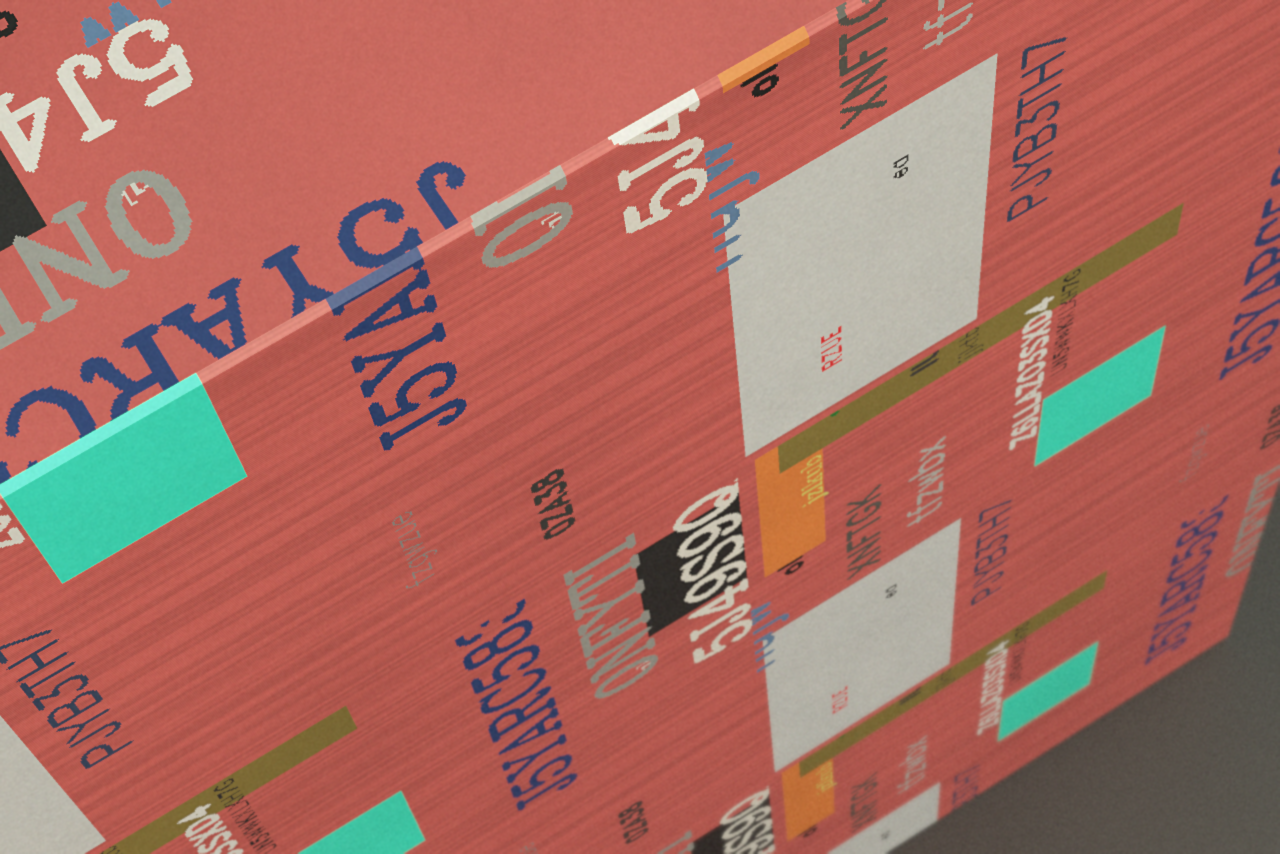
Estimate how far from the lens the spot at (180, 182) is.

0.244 meters

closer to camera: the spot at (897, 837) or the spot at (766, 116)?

The spot at (766, 116)

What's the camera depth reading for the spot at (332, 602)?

0.285 meters

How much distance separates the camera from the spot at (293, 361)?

0.242 meters

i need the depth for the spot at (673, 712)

0.371 meters

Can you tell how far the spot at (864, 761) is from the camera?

0.440 meters

